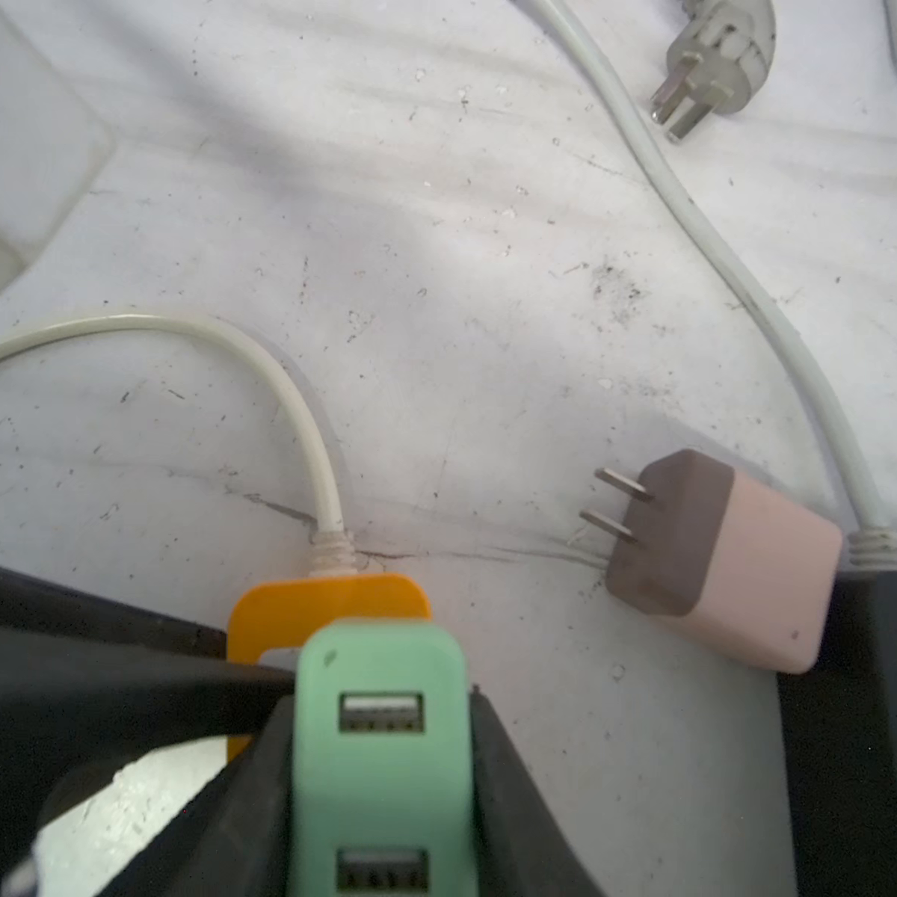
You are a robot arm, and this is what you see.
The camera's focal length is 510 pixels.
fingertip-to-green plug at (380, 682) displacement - Right by 0.1 cm, up by 2.2 cm, back by 1.0 cm.
